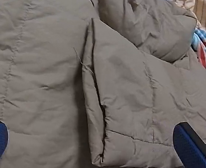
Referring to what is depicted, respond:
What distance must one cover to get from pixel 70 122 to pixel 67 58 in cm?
5.6

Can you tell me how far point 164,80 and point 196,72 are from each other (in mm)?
138

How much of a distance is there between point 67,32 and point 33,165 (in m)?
0.118

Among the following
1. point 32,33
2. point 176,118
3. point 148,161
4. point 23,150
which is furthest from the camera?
point 176,118

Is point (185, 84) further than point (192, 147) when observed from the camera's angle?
Yes

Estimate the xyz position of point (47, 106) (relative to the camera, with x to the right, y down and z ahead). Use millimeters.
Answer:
(-46, 19, 157)

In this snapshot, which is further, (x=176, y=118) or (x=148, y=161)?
(x=176, y=118)

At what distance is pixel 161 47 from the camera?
0.960 feet

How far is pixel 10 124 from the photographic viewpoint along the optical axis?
13.2cm

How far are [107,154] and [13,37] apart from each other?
0.384 ft

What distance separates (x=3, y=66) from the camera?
0.449ft

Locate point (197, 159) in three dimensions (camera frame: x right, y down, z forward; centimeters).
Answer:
(4.5, 3.7, 8.2)

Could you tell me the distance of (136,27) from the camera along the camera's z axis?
25.3 centimetres

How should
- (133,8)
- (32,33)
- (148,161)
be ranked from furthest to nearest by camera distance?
(133,8), (148,161), (32,33)

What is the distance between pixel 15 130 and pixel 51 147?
3.1 cm

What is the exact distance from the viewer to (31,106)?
0.487 feet

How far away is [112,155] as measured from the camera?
0.484ft

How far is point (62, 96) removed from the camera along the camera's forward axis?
16.7cm

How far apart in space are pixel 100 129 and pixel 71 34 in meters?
0.090

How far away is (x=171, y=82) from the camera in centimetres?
25.6

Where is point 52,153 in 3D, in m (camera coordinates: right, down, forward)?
(-0.038, 0.055, 0.146)

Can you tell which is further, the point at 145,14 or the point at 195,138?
the point at 145,14

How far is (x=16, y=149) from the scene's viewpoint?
0.129 metres
